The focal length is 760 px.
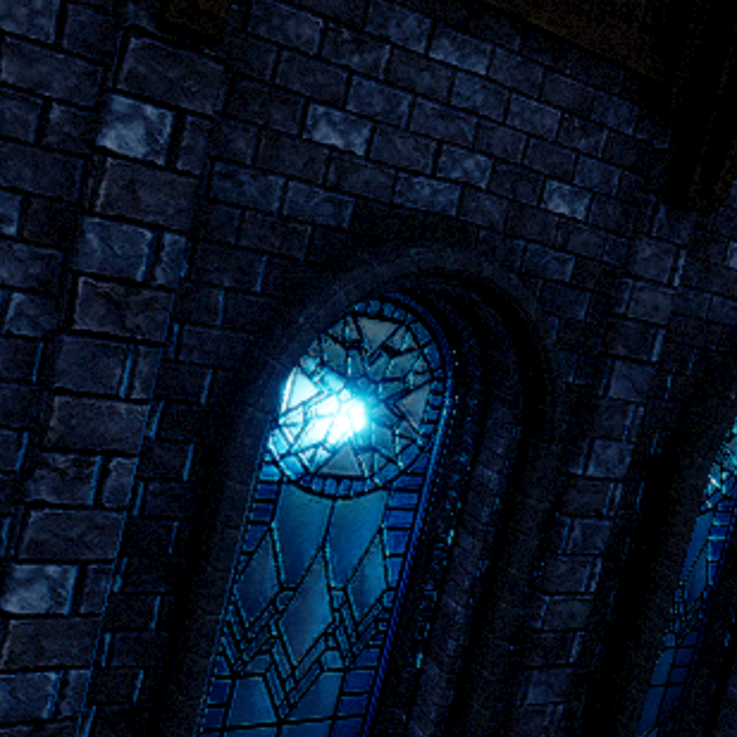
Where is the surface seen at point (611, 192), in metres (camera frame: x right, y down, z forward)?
(1.37, -1.01, 4.29)

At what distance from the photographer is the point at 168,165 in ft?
9.93

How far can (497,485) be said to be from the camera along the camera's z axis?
434 cm

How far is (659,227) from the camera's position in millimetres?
4443

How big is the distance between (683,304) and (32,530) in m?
3.87

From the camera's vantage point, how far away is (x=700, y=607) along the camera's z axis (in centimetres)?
631

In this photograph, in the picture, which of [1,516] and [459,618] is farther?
[459,618]

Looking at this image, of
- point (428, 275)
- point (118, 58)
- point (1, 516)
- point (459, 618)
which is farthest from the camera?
point (459, 618)

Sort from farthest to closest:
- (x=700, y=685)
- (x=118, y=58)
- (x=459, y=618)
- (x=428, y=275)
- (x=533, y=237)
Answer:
(x=700, y=685) > (x=459, y=618) > (x=533, y=237) > (x=428, y=275) > (x=118, y=58)

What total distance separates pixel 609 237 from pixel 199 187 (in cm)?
241

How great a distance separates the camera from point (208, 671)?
137 inches

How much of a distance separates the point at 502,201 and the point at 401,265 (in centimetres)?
86

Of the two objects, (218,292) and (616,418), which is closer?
(218,292)

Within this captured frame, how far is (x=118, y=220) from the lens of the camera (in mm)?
2988

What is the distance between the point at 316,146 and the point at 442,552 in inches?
102

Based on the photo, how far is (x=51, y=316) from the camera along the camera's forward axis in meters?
3.03

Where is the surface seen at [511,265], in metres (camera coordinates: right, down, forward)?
(0.76, -0.56, 4.08)

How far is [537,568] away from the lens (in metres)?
4.74

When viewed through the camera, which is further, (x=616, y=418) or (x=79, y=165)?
(x=616, y=418)

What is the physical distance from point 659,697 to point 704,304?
3303mm

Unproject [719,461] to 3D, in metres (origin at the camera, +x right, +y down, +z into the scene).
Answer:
(2.65, 0.67, 5.99)

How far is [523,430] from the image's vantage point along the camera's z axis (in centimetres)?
430

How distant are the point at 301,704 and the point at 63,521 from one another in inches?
84.2
